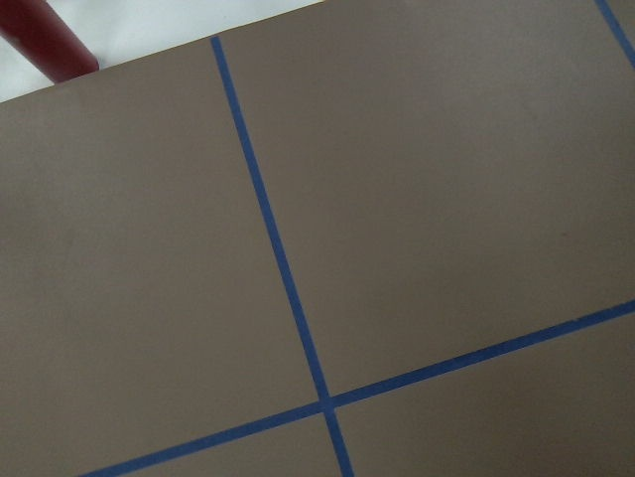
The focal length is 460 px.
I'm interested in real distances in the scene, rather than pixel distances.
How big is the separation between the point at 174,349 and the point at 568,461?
0.359 metres

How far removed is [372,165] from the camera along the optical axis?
17.99 inches

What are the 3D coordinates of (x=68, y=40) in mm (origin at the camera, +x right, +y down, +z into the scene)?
(-296, -239, 546)

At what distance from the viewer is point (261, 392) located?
41.8cm

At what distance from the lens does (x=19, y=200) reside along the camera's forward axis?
18.63 inches

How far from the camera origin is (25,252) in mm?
460

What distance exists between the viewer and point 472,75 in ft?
1.545

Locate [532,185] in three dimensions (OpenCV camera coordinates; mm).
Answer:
(205, -54, 442)

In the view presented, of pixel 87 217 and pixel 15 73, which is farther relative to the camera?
pixel 15 73

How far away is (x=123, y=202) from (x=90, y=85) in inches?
5.53

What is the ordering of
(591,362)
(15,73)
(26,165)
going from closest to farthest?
(591,362)
(26,165)
(15,73)

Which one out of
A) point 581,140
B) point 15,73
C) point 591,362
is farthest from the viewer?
point 15,73

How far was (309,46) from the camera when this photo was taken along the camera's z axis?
49.1cm

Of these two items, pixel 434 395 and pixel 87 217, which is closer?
pixel 434 395

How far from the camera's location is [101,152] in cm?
47.9

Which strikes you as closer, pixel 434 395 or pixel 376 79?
pixel 434 395

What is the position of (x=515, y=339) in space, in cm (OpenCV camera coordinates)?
(17.7, 8.8, 41.4)

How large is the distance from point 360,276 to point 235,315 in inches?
4.84

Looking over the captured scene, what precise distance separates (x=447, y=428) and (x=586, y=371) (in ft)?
0.434

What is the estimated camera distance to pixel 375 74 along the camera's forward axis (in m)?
0.478

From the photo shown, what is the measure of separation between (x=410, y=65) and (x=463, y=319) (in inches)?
10.34

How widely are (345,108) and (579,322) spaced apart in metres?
0.299

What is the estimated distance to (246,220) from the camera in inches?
17.84
